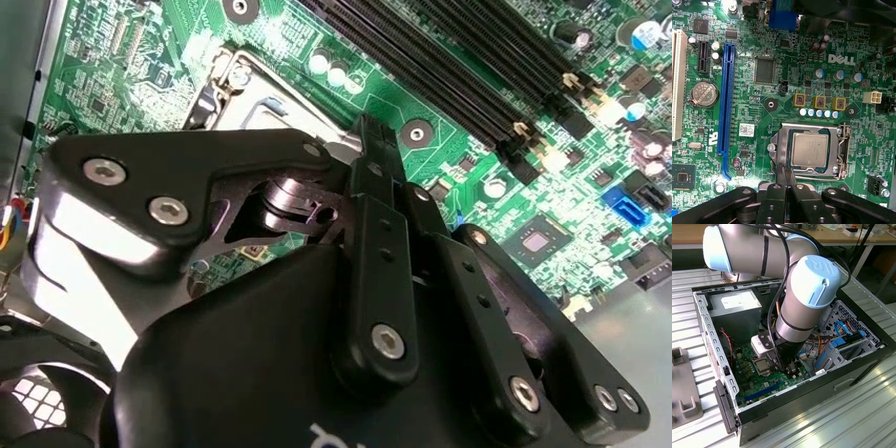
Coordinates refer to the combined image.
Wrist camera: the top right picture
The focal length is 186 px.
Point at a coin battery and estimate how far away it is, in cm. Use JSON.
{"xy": [703, 92], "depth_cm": 15.3}
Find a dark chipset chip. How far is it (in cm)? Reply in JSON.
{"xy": [683, 177], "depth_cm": 15.9}
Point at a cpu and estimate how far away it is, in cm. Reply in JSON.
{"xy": [810, 150], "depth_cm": 16.5}
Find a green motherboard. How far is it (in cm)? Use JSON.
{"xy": [753, 100], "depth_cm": 16.3}
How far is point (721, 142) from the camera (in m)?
0.152
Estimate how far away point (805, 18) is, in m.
0.162
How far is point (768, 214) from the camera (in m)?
0.080
